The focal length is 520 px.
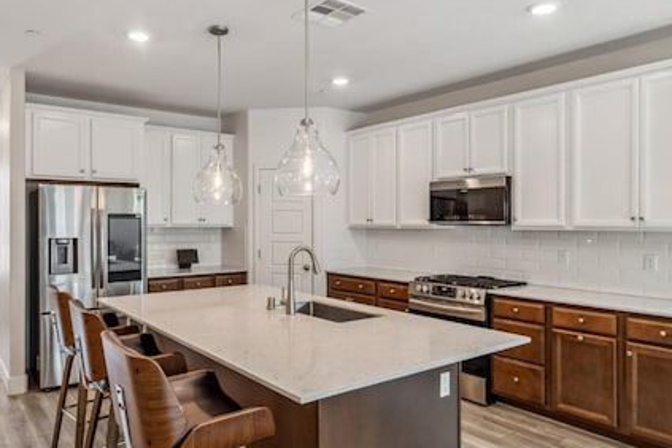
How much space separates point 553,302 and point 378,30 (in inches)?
86.9

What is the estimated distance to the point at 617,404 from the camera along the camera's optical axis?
11.4ft

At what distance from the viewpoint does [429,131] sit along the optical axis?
16.3ft

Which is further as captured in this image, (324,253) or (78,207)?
(324,253)

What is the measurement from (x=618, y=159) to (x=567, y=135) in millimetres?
400

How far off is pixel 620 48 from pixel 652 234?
1.35 meters

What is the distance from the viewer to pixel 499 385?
4.09 m

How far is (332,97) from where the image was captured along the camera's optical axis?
5.37 metres

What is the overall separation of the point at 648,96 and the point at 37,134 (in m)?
4.74

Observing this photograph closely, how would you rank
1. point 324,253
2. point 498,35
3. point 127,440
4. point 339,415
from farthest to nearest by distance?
point 324,253 → point 498,35 → point 339,415 → point 127,440

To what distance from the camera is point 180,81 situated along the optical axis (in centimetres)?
462

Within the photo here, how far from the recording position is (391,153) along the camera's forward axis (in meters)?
5.32

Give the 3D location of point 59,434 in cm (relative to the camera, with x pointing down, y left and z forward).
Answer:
(135, 178, 321)

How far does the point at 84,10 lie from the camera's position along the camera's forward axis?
9.64 ft

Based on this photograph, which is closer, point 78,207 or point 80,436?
point 80,436

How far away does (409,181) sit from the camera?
17.0 feet

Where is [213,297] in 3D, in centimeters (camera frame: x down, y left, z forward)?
(51, 86, 356)

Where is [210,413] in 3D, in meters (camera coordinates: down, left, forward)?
(0.76, 0.51, 2.07)

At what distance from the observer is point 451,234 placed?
5122 millimetres

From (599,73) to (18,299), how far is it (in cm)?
489

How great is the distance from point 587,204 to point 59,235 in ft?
13.7

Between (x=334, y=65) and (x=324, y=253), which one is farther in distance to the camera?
(x=324, y=253)

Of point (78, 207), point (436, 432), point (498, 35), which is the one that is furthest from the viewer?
point (78, 207)
